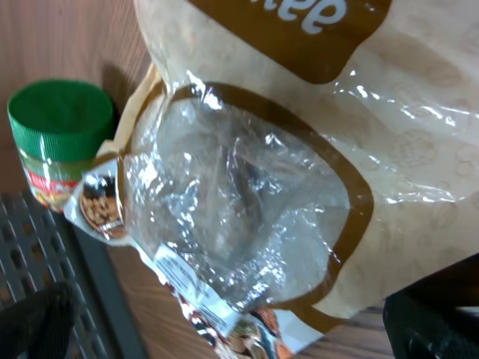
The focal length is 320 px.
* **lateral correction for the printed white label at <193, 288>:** Left.
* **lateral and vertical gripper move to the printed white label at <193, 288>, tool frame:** 1.8 cm left and 3.6 cm down.
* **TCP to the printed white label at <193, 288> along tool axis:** 4.2 cm.
